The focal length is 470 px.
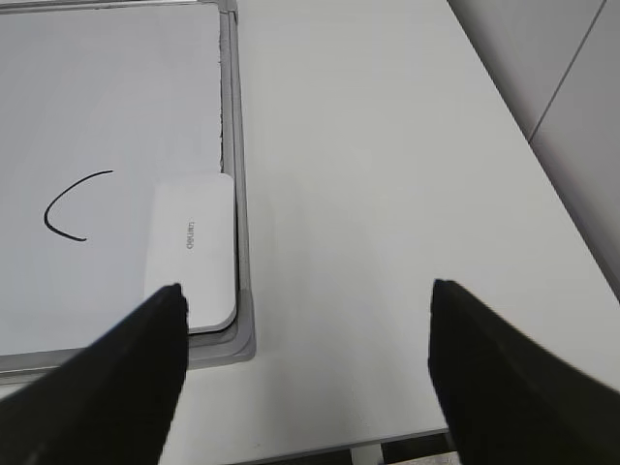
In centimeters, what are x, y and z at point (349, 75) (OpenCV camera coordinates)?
(4.0, -15.1, 51.4)

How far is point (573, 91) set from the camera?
425 millimetres

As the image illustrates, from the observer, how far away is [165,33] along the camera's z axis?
538 millimetres

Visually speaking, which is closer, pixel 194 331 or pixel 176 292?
pixel 176 292

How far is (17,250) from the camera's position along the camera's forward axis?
1.185 ft

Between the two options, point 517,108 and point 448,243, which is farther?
point 517,108

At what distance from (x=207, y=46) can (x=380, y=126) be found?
0.21m

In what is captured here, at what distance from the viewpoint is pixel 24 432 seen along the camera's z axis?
6.3 centimetres

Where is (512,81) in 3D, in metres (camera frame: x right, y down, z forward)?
(0.217, -0.144, 0.518)

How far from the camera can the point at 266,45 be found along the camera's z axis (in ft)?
1.79

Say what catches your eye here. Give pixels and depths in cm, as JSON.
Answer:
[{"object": "white table", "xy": [387, 173], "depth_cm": 42.8}]

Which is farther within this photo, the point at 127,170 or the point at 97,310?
the point at 127,170

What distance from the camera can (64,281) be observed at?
34.6 centimetres

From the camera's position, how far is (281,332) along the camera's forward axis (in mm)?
337

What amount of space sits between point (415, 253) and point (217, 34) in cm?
34.0

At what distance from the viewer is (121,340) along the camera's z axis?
90 millimetres

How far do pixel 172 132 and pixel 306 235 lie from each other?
0.16 meters

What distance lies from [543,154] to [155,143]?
1.228ft
